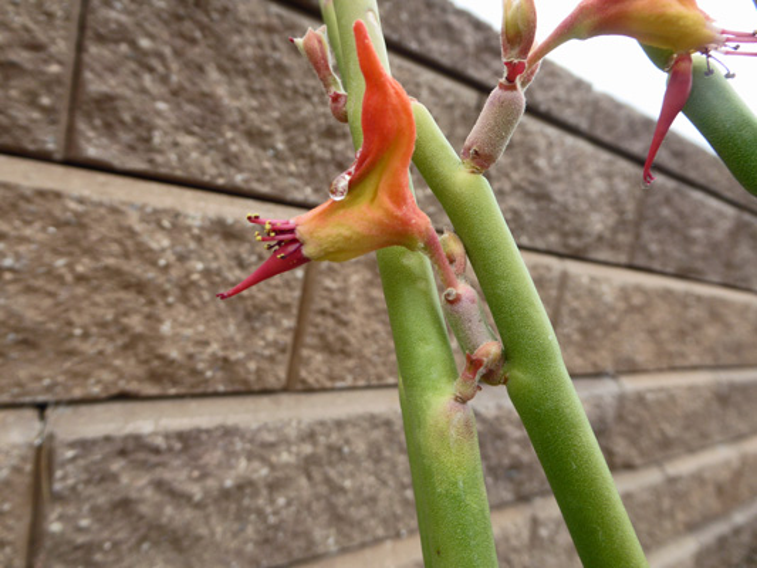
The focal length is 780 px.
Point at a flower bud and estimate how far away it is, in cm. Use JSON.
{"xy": [324, 68], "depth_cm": 11.7}
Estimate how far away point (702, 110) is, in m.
0.11
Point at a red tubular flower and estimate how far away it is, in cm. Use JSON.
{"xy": [365, 186], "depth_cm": 9.6}
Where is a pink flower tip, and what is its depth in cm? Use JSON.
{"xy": [279, 256], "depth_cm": 9.8}
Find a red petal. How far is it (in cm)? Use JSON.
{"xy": [381, 111], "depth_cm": 8.9}
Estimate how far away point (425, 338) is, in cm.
10.3
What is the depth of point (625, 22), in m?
0.10
